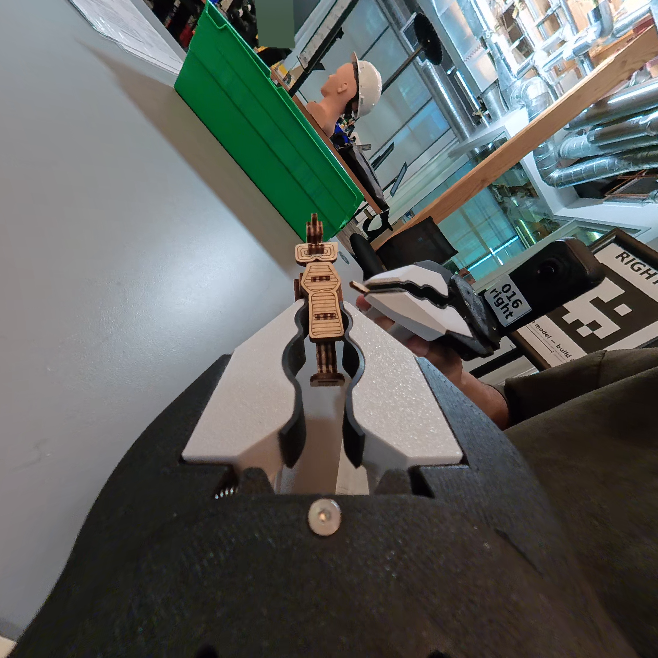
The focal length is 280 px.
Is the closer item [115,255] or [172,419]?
[172,419]

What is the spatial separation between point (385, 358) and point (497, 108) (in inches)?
220.69

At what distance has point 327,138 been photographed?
4.760 ft

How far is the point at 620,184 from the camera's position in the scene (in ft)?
9.776

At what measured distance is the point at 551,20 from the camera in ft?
10.072

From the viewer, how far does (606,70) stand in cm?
200.7

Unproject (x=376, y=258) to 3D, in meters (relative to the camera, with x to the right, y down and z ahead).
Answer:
(0.396, -0.585, 2.306)

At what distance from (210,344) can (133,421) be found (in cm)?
6.3

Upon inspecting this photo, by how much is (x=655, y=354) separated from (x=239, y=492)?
44.3 cm

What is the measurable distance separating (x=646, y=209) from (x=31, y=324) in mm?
4072

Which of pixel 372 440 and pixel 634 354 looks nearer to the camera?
pixel 372 440

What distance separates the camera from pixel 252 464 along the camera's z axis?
64mm

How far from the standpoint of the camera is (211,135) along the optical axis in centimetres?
38.0

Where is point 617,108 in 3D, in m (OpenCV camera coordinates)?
(2.073, -1.581, 1.982)

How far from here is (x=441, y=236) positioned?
2.320 metres

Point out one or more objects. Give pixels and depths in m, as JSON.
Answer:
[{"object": "wooden model", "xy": [321, 302], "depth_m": 0.127}, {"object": "grey table", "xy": [107, 249], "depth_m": 0.151}]

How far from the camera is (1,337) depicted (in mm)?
98

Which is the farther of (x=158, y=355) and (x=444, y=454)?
(x=158, y=355)
